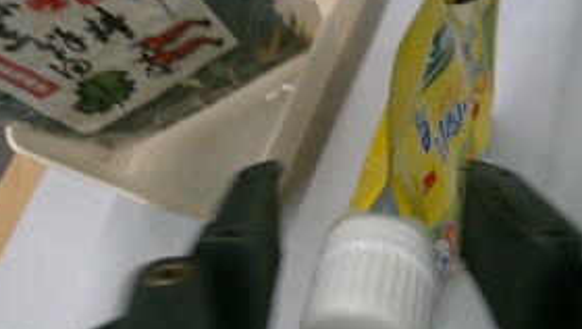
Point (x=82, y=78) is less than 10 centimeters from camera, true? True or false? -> false
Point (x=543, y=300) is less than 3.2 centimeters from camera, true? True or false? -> false
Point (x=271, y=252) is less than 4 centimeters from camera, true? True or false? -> false
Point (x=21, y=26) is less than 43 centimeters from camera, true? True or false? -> true
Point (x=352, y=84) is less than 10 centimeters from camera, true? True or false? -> false
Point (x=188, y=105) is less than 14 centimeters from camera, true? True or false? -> false
